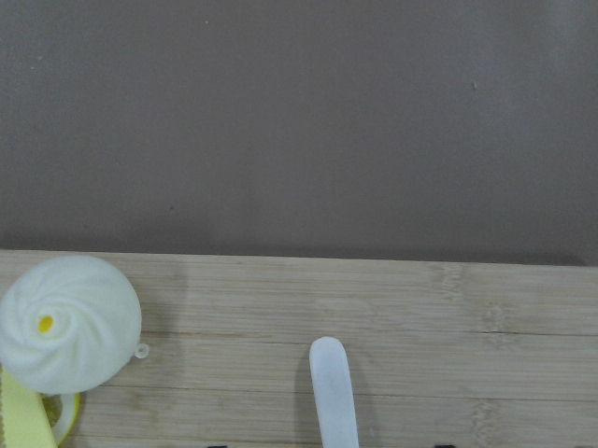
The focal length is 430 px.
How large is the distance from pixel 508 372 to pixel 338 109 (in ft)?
0.528

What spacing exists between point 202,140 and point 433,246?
138mm

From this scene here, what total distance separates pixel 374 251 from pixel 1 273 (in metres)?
0.186

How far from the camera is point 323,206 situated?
9.25 inches

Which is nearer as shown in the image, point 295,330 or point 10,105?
point 295,330

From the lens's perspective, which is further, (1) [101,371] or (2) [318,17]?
(2) [318,17]

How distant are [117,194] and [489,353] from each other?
0.207 m

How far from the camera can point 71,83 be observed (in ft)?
0.809

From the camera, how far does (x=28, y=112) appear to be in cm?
24.3

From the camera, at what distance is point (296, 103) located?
246 mm

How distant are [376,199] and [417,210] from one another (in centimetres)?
2.3

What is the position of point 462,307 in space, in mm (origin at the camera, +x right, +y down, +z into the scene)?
(80, 40, 212)

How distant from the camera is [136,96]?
9.67 inches

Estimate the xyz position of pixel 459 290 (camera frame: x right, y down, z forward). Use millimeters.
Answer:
(78, 32, 213)

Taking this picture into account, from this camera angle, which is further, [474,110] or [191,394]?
[474,110]

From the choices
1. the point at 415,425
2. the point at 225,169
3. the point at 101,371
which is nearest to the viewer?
the point at 101,371

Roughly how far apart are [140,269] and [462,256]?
165 millimetres

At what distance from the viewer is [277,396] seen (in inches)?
7.99

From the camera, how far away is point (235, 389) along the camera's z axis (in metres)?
0.203

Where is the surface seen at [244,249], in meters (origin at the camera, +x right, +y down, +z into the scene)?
(-0.029, 0.012, 0.230)

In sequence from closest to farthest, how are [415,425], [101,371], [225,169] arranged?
[101,371], [415,425], [225,169]

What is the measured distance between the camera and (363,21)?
0.255 meters

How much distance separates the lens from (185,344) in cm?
20.6
